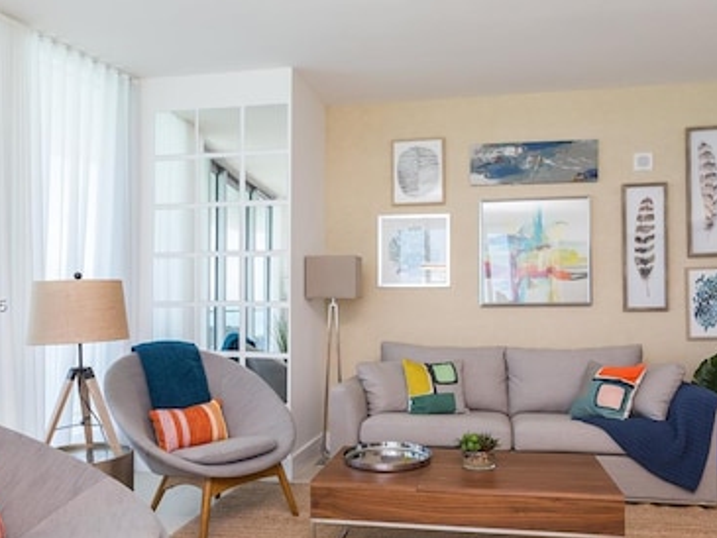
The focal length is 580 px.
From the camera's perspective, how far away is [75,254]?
3737 mm

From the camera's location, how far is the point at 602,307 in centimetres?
427

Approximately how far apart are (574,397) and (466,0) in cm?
254

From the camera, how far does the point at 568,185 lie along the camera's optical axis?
14.4 ft

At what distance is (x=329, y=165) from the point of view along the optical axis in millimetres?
4842

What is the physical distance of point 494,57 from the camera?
12.6 ft

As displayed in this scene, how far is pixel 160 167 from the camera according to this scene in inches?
174

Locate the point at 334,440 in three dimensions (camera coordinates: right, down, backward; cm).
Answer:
(-14, 108, -357)

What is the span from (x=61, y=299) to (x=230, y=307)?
1474 millimetres

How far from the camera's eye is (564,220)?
4.34m

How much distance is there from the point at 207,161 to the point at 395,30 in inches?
66.6

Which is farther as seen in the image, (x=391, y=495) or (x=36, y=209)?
(x=36, y=209)

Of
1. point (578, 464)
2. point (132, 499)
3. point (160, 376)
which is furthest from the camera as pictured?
point (160, 376)

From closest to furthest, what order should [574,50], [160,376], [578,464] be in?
[578,464]
[160,376]
[574,50]

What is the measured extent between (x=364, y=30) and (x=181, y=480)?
8.78ft

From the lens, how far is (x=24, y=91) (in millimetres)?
3499

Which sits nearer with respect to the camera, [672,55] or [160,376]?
[160,376]

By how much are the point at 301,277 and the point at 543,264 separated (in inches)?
71.7

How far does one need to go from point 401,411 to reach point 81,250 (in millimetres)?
2299

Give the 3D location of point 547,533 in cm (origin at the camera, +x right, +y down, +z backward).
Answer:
(72, 101, -213)

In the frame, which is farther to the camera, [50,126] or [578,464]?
[50,126]

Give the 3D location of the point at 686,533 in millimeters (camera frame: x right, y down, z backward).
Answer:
(1662, 1339, -2787)

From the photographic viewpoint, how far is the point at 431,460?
2672mm
